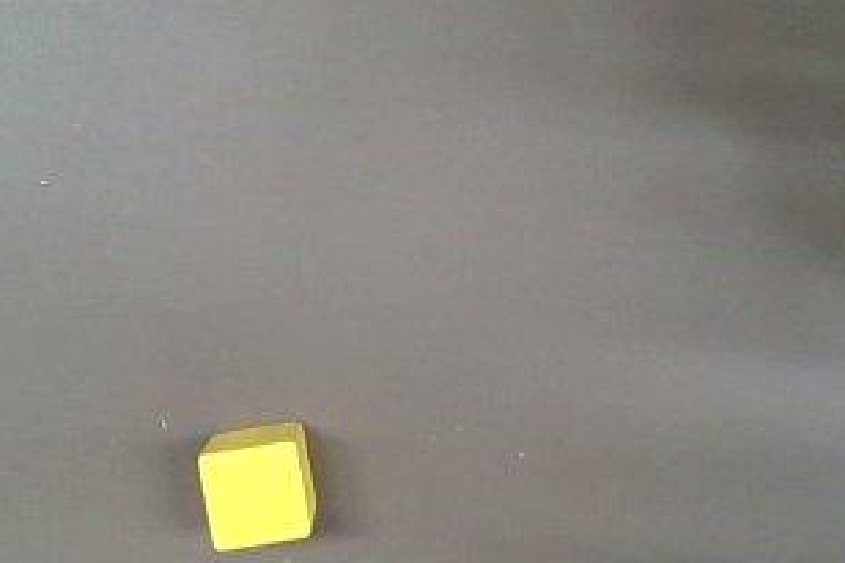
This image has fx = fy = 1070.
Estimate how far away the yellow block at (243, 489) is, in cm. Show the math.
Actual size ≈ 5.4 cm
Opposite edges: (203, 496), (311, 478)
Size in pixels = √((311 - 203)² + (496 - 478)²) = 109 px
Distance from the camera = focal length × actual size / size in pixels = 1070 × 5.4 / 109 = 53.0 cm
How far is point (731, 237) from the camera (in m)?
0.551
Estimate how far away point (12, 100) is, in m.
0.556
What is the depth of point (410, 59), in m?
0.548
